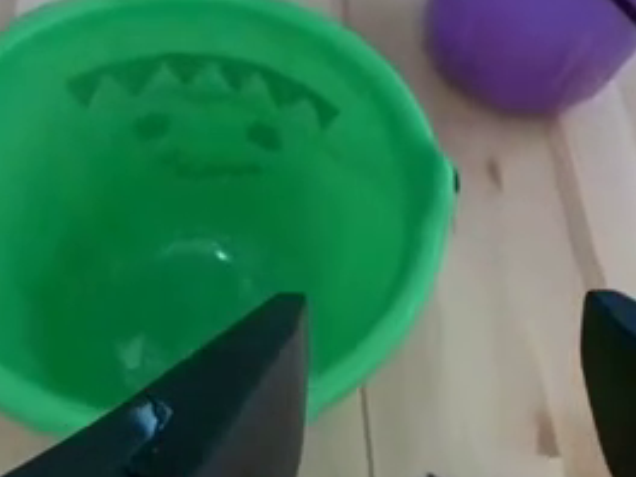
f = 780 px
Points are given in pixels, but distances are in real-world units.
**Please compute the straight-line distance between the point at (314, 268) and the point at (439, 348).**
About 0.076 metres

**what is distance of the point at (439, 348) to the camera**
About 0.370 metres

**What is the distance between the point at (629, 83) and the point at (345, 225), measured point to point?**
About 0.257 metres

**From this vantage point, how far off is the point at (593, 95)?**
About 0.429 metres

